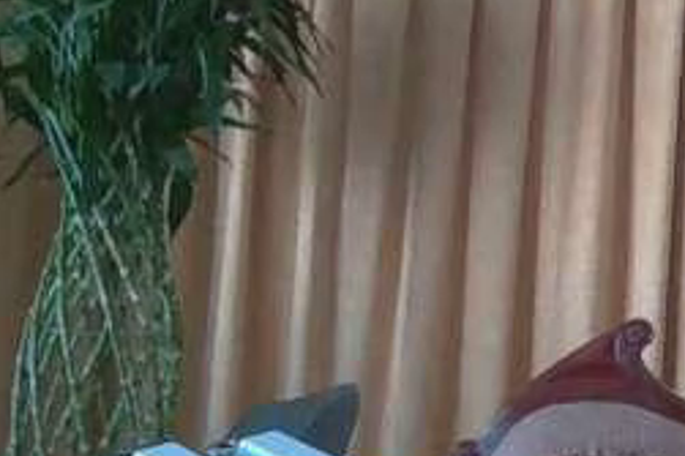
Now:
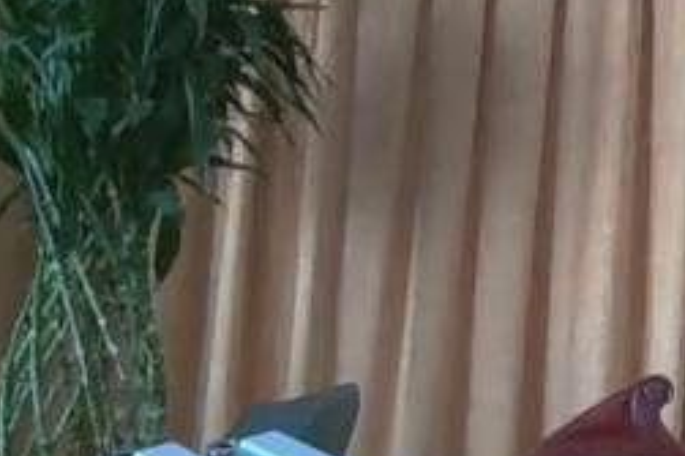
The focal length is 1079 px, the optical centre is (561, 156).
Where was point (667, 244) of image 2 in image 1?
[649, 197]
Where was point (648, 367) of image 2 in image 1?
[630, 311]
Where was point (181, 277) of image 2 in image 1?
[192, 226]
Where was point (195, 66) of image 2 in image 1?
[206, 33]
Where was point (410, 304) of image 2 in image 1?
[407, 254]
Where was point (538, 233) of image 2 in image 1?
[528, 187]
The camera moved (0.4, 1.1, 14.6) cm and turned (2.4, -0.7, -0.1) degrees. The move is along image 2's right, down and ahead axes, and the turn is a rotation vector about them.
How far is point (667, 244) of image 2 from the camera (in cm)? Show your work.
In image 1: (649, 197)
Lens distortion: small
Without the rotation = (649, 197) rotated by (-2.4, 0.7, 0.1) degrees = (662, 243)
Disparity in x = 662 - 667 = -5 px, too small to triangulate
Estimated depth: about 251.7 cm
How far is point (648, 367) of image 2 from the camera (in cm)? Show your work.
In image 1: (630, 311)
Lens distortion: small
Without the rotation = (630, 311) rotated by (-2.4, 0.7, 0.1) degrees = (643, 358)
Disparity in y = 358 - 367 = -9 px, too small to triangulate
Estimated depth: about 249.2 cm
